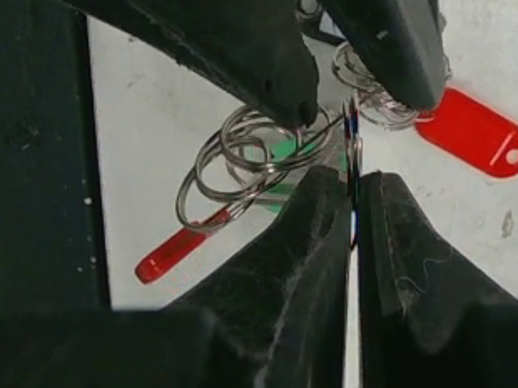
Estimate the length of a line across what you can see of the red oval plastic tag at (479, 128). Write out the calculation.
Physical size ≈ 2.2 cm
Endpoints: (462, 159), (492, 108)
Size in pixels = sqrt((492 - 462)^2 + (159 - 108)^2) = 59 px
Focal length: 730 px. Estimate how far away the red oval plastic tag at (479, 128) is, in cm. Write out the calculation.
Distance = focal length * physical size / size in pixels = 730 * 2.2 / 59 = 27.2 cm
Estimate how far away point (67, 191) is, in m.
0.277
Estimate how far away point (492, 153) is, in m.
0.273
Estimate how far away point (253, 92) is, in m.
0.119
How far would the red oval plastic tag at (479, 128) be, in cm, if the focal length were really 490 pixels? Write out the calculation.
Distance = focal length * physical size / size in pixels = 490 * 2.2 / 59 = 18.3 cm
